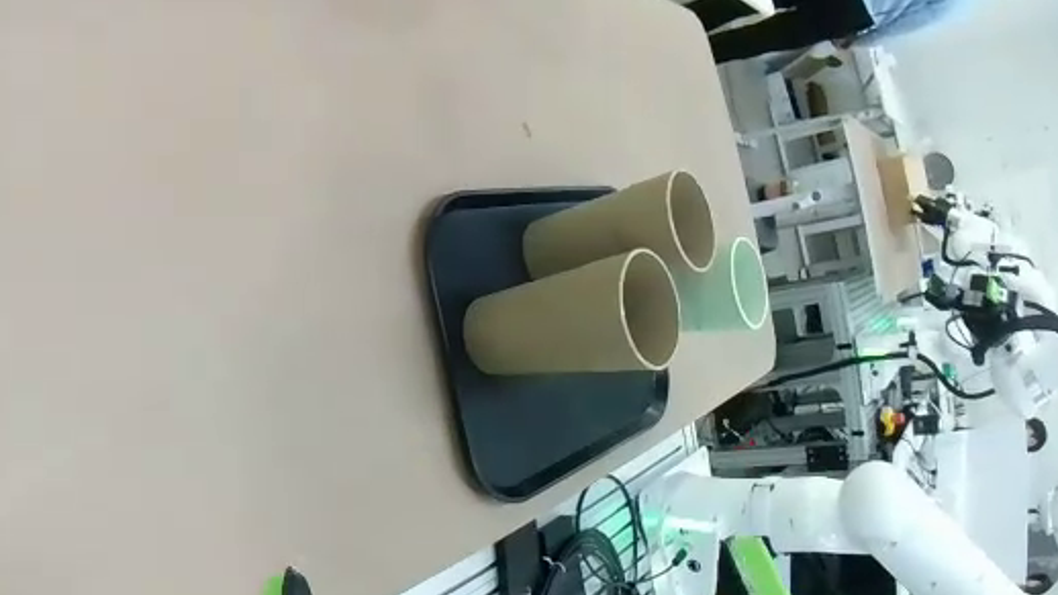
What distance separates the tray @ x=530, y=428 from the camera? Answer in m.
0.653 m.
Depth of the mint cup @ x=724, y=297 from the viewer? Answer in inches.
25.4 in.
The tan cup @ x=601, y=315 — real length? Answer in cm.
17.0 cm.
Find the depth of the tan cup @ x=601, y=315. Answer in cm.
49.6 cm.
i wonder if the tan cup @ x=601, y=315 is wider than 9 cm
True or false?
False.
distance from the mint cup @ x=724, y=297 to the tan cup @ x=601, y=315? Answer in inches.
8.2 in.
